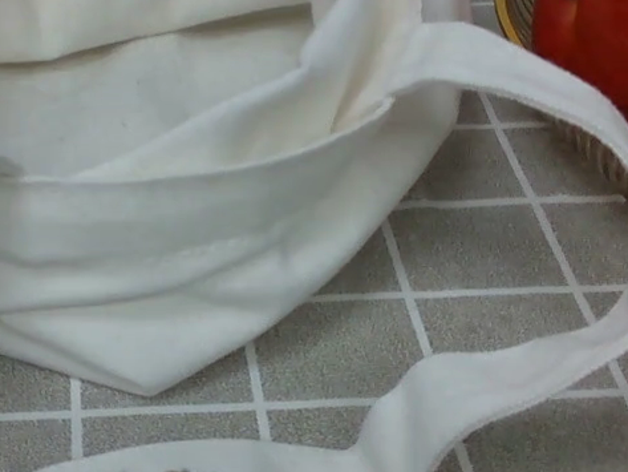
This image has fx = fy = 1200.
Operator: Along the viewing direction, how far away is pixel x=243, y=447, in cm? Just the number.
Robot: 29.2
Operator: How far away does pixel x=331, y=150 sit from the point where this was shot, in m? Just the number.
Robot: 0.288
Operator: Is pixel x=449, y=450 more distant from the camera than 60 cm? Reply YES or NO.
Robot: NO
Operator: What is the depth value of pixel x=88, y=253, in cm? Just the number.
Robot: 28.3
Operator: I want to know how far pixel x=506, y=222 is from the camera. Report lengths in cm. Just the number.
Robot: 37.9
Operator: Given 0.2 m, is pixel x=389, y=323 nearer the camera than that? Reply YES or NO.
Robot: NO
